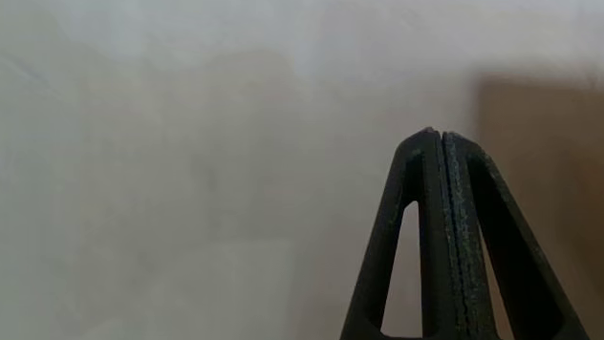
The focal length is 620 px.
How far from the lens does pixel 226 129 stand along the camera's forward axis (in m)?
0.214

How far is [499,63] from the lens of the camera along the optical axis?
208mm

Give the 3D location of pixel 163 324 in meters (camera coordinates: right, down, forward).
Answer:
(-0.048, 0.054, 0.226)

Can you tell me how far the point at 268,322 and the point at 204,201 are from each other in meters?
0.049

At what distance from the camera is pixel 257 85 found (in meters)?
0.212

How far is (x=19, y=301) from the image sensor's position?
22.4 centimetres

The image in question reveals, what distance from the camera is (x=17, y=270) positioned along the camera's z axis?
223 mm

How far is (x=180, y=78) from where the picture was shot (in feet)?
0.694

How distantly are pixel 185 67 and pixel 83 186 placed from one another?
0.052 metres

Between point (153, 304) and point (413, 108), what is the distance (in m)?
0.113

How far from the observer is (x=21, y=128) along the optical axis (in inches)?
8.44

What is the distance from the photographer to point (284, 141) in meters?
0.215

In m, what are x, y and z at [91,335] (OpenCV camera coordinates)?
(-0.072, 0.057, 0.227)

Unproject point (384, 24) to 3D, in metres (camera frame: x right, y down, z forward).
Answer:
(0.028, -0.049, 0.208)

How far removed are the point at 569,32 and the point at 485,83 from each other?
0.033 m

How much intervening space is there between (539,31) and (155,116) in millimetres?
132

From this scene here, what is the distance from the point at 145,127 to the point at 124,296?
5.9cm

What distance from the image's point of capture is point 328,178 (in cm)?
21.7
